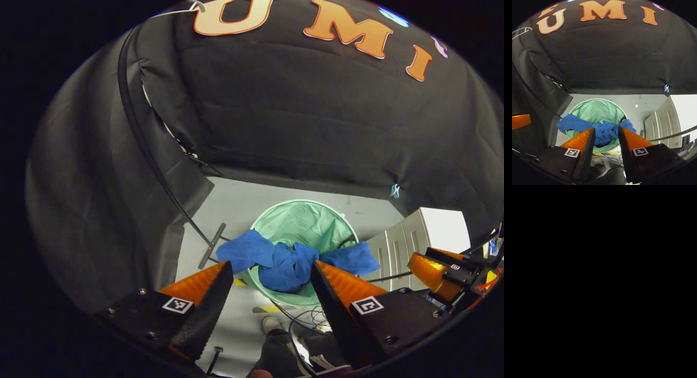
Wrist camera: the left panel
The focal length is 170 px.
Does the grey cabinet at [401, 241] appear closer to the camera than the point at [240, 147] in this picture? Yes
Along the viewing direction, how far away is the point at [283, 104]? 0.620 m
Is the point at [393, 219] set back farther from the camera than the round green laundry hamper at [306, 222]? Yes
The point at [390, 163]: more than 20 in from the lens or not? Yes
